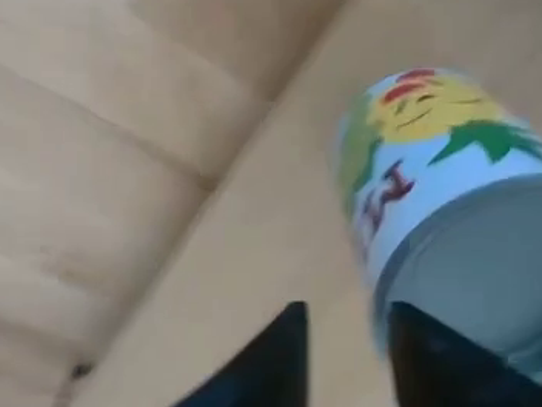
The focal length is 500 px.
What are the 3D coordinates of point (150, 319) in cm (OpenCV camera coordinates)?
(-5.6, 5.4, 23.4)

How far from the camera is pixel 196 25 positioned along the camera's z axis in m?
0.210

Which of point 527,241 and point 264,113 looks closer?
point 527,241

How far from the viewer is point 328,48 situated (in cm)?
17.5

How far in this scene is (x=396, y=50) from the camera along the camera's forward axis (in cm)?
17.3

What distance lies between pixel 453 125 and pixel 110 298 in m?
0.215

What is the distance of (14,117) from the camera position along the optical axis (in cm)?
23.0

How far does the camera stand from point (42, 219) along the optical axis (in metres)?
0.255

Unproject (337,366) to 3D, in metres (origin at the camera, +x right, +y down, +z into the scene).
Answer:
(0.034, 0.083, 0.247)

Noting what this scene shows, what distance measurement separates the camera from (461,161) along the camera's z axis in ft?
0.377

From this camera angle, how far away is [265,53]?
0.706ft

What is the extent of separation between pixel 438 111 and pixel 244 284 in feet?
0.391

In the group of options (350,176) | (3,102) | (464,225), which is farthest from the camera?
(3,102)

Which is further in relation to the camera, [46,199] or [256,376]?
[46,199]

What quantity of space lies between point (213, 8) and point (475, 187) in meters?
0.143

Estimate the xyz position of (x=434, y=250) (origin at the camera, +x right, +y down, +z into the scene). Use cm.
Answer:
(4.0, 1.1, 11.8)

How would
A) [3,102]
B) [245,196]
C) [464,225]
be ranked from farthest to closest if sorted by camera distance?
[3,102] > [245,196] > [464,225]

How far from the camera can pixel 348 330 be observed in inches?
9.27

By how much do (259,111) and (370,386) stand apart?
0.495ft

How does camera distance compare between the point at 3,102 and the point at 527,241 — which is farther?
the point at 3,102

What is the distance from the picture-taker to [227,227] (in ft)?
0.684

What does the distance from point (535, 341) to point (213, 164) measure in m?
0.159

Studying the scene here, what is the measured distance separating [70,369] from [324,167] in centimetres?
21.5
